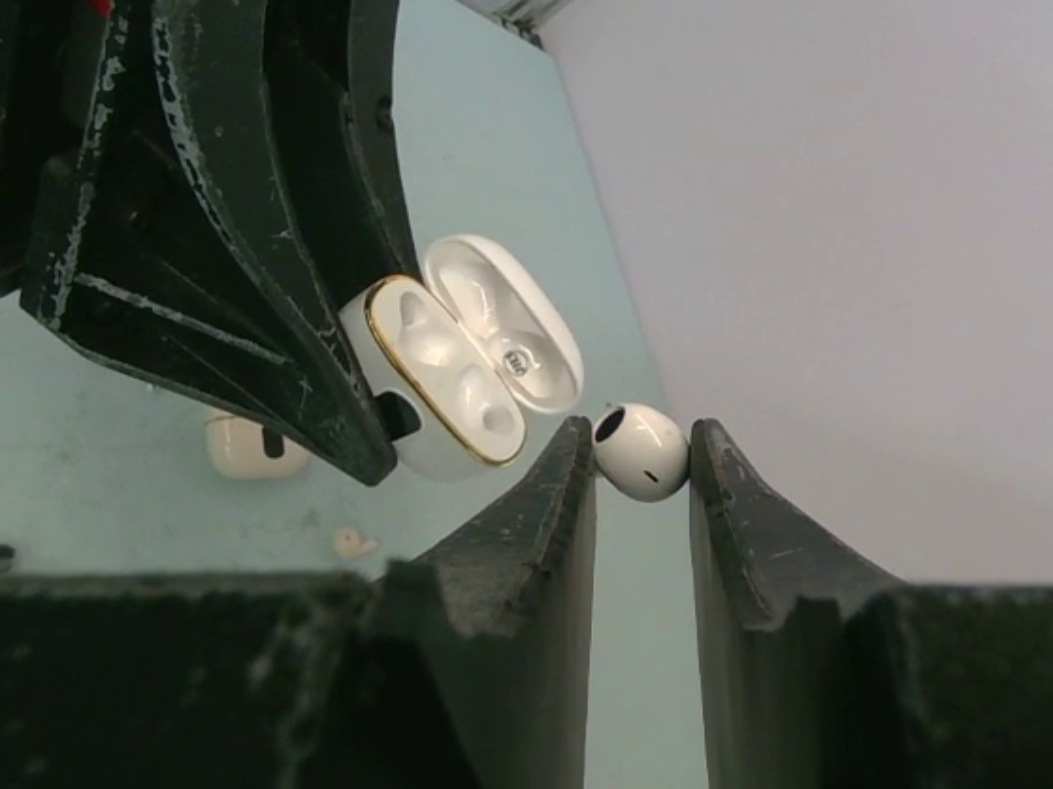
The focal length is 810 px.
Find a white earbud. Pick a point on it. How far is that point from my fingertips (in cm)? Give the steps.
Where the fingertips would meet: at (641, 435), depth ≈ 14.9 cm
White earbud: at (639, 449), depth ≈ 13.6 cm
Forward = object depth - fingertip depth = 13.6 - 14.9 = -1.3 cm
Right of the fingertips ≈ 0.0 cm
Down from the fingertips ≈ 0.1 cm
Distance = sqrt(forward^2 + right^2 + down^2) = sqrt((-1.3)^2 + 0.0^2 + 0.1^2) = 1.3 cm
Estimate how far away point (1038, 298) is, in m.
0.67
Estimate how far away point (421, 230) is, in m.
0.63
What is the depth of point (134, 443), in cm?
38.6
